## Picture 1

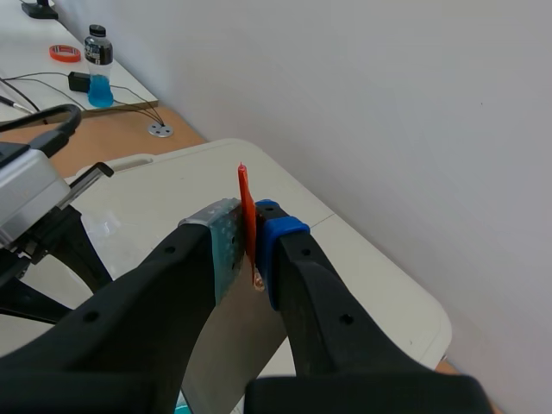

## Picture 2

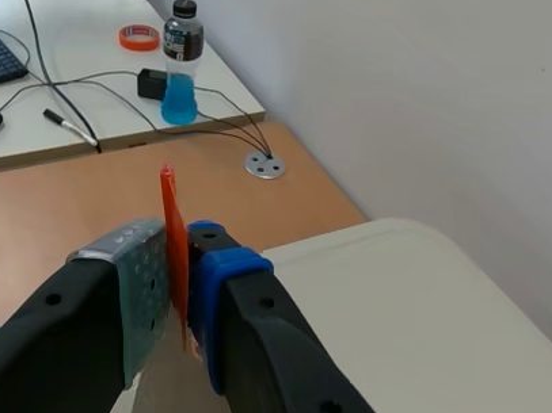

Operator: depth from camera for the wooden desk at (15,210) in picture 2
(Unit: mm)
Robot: Approx. 782 mm
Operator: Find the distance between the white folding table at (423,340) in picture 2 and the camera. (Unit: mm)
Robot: Approx. 476 mm
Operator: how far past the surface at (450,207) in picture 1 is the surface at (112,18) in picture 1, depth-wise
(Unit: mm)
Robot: Approx. 544 mm
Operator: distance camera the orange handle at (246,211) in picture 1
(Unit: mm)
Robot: Approx. 124 mm
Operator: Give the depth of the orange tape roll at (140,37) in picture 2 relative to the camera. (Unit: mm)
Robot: Approx. 1189 mm
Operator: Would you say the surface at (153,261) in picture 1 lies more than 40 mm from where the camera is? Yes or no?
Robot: Yes
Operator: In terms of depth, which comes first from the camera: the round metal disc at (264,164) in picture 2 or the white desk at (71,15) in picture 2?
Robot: The round metal disc
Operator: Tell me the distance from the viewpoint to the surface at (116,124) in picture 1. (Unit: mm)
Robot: Approx. 981 mm
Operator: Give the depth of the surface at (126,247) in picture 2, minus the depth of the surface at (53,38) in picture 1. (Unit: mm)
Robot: -1099 mm
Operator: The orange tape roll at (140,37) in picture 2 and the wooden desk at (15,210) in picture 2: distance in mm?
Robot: Approx. 570 mm
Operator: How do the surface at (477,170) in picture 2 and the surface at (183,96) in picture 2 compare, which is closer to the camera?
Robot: The surface at (477,170) in picture 2
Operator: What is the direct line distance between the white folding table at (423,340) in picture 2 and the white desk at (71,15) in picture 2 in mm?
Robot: Approx. 1134 mm
